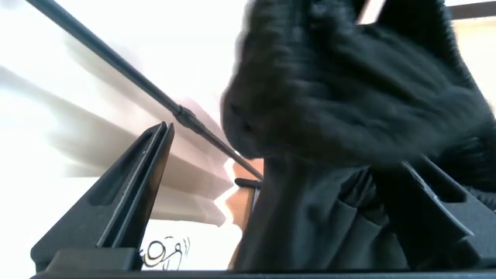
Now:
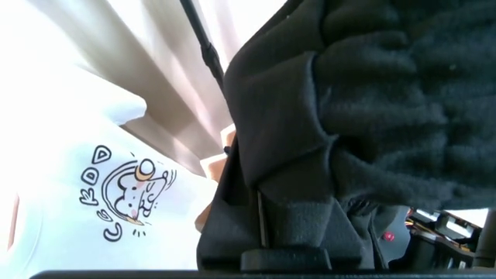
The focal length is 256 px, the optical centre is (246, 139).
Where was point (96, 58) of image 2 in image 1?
[76, 152]
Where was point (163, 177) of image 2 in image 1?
[176, 250]
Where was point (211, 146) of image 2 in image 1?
[220, 185]
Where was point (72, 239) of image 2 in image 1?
out of view
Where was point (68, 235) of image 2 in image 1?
out of view
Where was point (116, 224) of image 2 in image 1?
out of view
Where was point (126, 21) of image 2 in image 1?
[93, 109]
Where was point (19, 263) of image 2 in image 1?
out of view
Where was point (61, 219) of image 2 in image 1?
out of view
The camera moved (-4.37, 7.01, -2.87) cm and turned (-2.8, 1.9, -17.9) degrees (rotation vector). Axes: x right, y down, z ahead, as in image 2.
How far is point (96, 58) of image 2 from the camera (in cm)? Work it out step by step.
Match in image 1: (76, 152)
Lens distortion: small
With the camera's turn undone = (76, 152) rotated by (2.8, -1.9, 17.9) degrees = (69, 84)
Shift in x = 69 - 96 = -27 px
Pixels from centre = 69 - 246 = -177 px
Depth = (focal length · move right - pixels from centre · move ahead) / shift = (256 · (-4.37) - (-177) · (-2.87)) / (-27) = (-1118.72 - 507.99) / (-27) = -1626.71 / (-27) = 60.2 cm
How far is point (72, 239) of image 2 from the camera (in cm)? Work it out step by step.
Match in image 1: out of view, so can't triangulate
Depth by eye ≈ 33.7 cm
